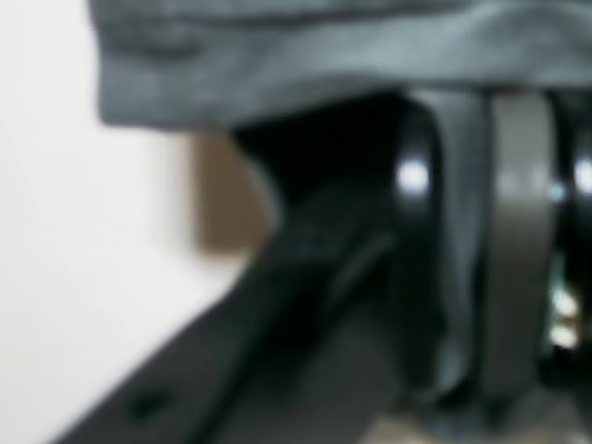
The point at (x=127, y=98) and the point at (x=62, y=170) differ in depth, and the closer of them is the point at (x=127, y=98).
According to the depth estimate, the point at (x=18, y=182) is fourteen centimetres from the camera.
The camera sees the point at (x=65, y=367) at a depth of fifteen centimetres.
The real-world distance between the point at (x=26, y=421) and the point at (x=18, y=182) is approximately four centimetres.
